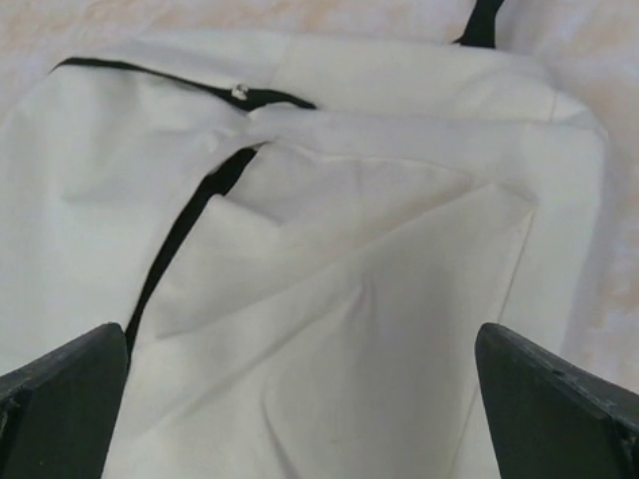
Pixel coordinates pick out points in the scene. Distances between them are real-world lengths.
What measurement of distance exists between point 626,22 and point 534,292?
0.190 meters

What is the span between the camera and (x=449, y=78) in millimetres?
313

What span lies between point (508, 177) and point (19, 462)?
0.229m

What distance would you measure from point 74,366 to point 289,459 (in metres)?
0.153

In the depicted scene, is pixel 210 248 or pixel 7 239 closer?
pixel 210 248

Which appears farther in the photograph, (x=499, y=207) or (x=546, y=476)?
(x=499, y=207)

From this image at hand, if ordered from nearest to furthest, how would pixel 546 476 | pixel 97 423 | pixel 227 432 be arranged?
pixel 546 476, pixel 97 423, pixel 227 432

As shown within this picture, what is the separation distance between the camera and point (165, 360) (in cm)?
26.1

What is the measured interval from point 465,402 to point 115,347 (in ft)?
0.598

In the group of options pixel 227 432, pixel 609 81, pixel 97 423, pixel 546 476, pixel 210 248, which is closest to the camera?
pixel 546 476

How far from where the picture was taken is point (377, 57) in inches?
13.26

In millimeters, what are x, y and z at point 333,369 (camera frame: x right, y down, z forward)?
(6, 56, 253)

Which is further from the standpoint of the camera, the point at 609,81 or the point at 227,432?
the point at 609,81

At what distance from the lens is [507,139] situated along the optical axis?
27.0 cm

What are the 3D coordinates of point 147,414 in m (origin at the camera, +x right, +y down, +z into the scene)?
(-0.077, 0.079, 0.259)

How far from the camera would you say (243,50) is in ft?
1.218

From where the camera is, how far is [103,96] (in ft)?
1.219

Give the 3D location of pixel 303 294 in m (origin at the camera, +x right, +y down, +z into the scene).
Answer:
(-0.007, 0.024, 0.257)

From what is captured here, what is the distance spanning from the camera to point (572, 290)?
25.7 cm

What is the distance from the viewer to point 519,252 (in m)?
0.263

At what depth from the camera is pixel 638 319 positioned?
0.302 metres

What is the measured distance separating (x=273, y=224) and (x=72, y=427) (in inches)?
6.68

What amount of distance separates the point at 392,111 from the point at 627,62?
0.143m
